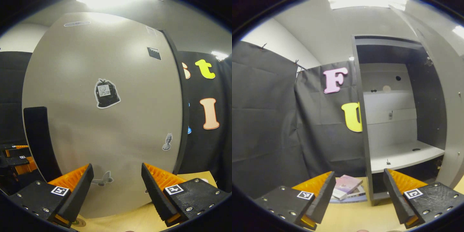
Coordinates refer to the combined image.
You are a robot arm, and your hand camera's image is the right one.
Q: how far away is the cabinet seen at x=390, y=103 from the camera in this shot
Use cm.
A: Somewhere near 62.2cm.
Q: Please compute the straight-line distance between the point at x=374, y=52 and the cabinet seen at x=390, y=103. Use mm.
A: About 373mm, straight-line.
